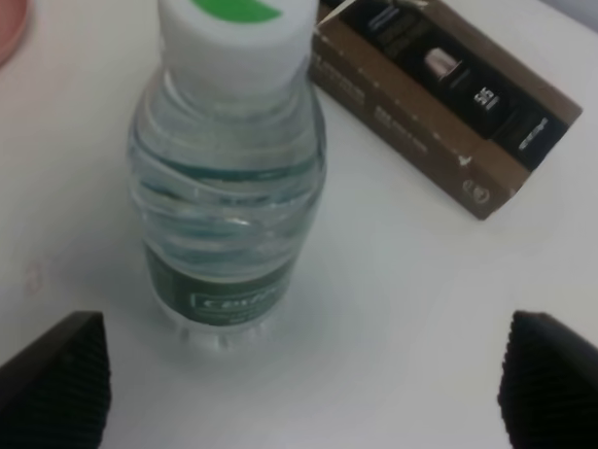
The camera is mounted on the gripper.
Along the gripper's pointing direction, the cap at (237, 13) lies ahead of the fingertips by 0.027m.
